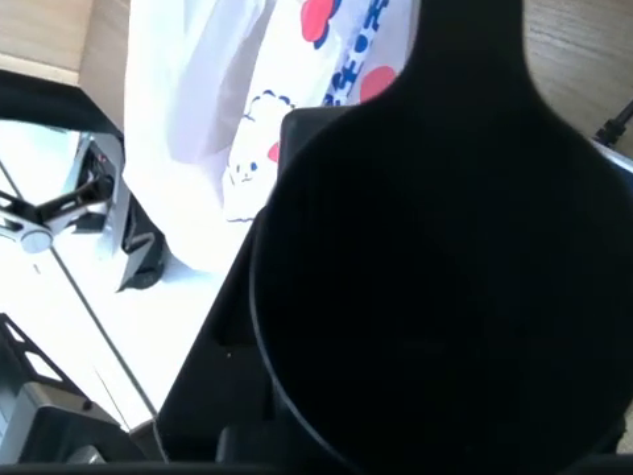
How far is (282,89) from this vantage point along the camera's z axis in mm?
246

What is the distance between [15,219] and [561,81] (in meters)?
1.753

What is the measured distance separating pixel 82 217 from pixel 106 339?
0.752 m

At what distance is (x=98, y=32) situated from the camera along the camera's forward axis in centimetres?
56.5

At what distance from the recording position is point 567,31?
0.244 meters

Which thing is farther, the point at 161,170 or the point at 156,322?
the point at 156,322

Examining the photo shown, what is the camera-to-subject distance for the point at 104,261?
5.607 ft

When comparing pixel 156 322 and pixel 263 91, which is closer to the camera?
pixel 263 91

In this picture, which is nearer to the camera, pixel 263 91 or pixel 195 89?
pixel 263 91

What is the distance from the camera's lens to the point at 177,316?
5.653ft

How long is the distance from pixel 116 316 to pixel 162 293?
0.448 metres

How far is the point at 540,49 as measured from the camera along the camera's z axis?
25.1cm

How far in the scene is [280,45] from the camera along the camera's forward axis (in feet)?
0.781

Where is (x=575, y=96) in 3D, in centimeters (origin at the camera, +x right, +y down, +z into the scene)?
(14.4, -7.8, 23.6)

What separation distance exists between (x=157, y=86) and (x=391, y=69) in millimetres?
199

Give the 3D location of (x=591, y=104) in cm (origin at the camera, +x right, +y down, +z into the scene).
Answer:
(14.8, -7.2, 23.0)

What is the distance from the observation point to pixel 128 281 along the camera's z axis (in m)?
1.701

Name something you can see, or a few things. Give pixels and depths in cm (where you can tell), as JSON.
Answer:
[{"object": "bag", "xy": [220, 106], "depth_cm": 39.7}, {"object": "can", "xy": [451, 264]}]
